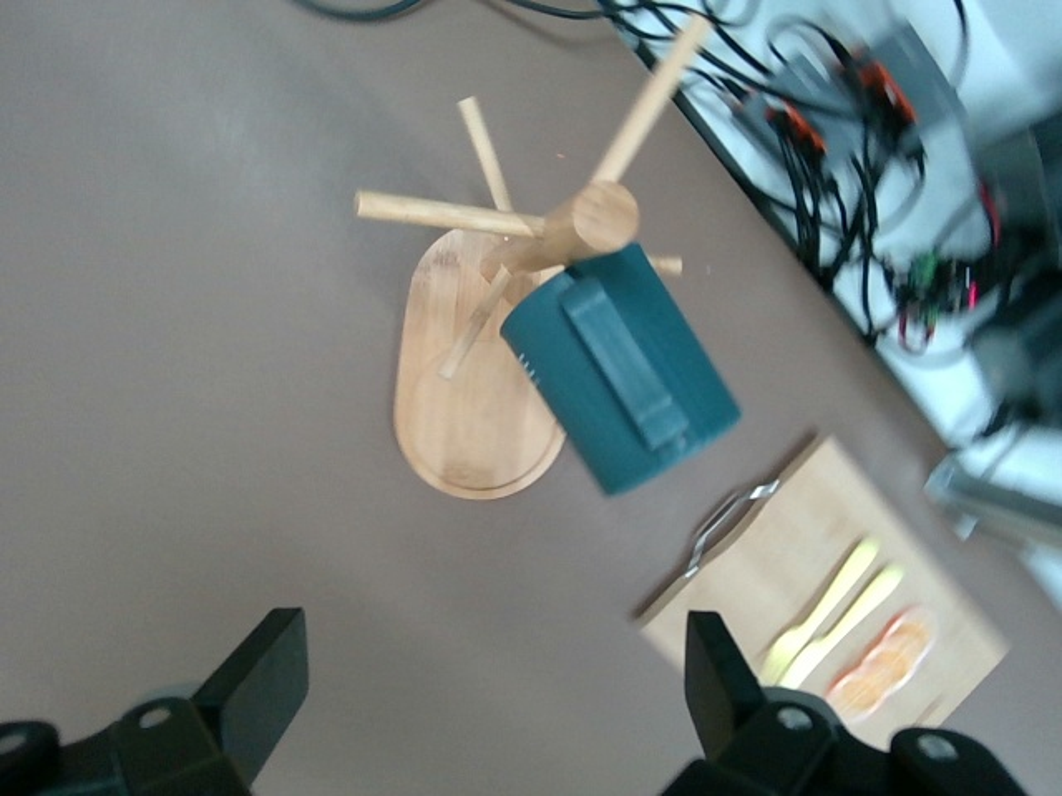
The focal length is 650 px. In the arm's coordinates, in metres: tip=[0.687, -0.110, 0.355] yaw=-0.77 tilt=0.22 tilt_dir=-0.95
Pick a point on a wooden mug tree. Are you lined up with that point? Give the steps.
Wooden mug tree: pixel (477, 431)
Spot straight below the gripper: (425, 431)
Offset right in the picture ~ 0.040 m
Offset up in the picture ~ -0.003 m
Picture right, in the arm's axes = (cos(yaw), sin(yaw)) = (cos(-0.77), sin(-0.77)) = (0.718, -0.696)
Picture up, in the arm's axes = (-sin(yaw), cos(yaw)) = (0.696, 0.718)
Move = offset right * picture right + offset up * picture up = 0.040 * (0.718, -0.696) + (-0.003) * (0.696, 0.718) = (0.027, -0.030) m
New position = tip + move = (0.687, -0.110) + (0.027, -0.030) = (0.714, -0.140) m
Length of the move = sqrt(0.027**2 + (-0.030)**2) = 0.040 m
Lined up (within 0.02 m)? 0.040 >= 0.02, so no
